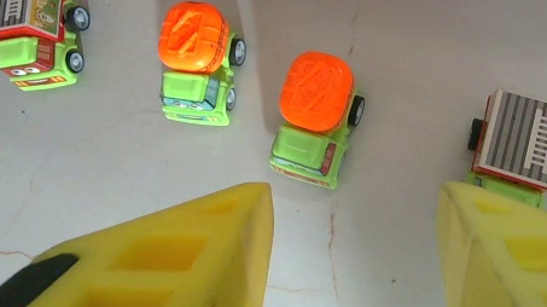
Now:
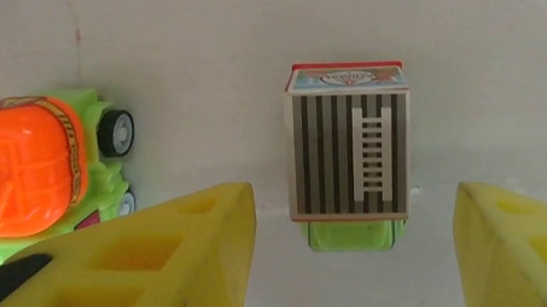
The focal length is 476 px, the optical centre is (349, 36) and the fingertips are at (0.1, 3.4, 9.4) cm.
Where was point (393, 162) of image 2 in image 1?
out of view
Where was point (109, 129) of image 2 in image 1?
[357, 105]
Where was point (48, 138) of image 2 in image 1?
[348, 78]
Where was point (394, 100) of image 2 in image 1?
out of view
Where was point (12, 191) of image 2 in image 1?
[321, 98]
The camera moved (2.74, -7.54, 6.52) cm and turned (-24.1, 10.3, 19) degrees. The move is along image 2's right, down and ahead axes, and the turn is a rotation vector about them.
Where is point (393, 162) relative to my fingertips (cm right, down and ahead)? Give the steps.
In image 1: out of view, so can't triangulate
Depth: about 9.8 cm
Right of the camera = (x - centre x) * depth / focal length = (393 - 349) * 9.8 / 476 = 0.9 cm
Down from the camera = (y - centre y) * depth / focal length = (162 - 36) * 9.8 / 476 = 2.6 cm
Offset = (right, down, depth) - fingertips = (0.9, 2.6, 9.8) - (0.1, 3.4, 9.4) = (0.8, -0.8, 0.4) cm
If I closed now, would that point be between the fingertips? maybe
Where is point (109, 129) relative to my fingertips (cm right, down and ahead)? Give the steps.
In image 1: (357, 105)
Lens distortion: small
With the camera's turn undone = (357, 105) rotated by (24.1, -10.3, -19) degrees = (259, -88)
Parallax in y = -88 - 129 = -217 px
Pixels from centre = -88 - 36 = -124 px
Depth = (focal length * move down - pixels from centre * move ahead) / parallax = (476 * (-7.54) - (-124) * 6.52) / (-217) = (-3589.04 - (-808.48)) / (-217) = -2780.56 / (-217) = 12.8 cm
Right of the camera = (x - centre x) * depth / focal length = (109 - 349) * 12.8 / 476 = -6.5 cm
Down from the camera = (y - centre y) * depth / focal length = (129 - 36) * 12.8 / 476 = 2.5 cm
Offset = (right, down, depth) - fingertips = (-6.5, 2.5, 12.8) - (0.1, 3.4, 9.4) = (-6.6, -0.9, 3.4) cm
If I closed now, would that point be between the fingertips? no
